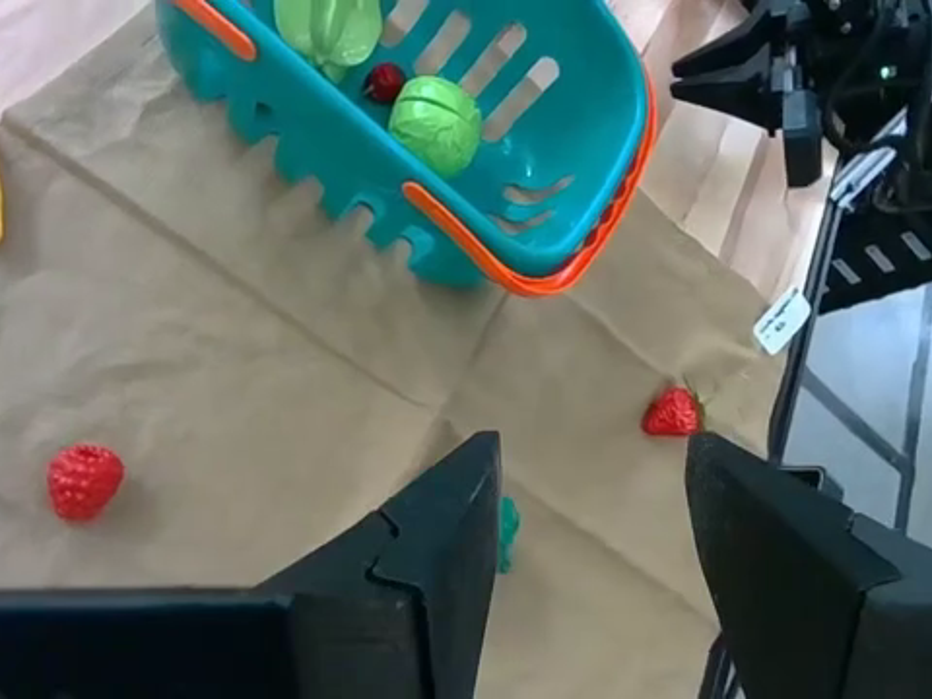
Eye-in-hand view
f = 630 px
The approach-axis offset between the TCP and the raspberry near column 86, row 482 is 101 mm.
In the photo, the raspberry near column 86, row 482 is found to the left of the gripper.
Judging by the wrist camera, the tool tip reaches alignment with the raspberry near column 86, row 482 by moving down.
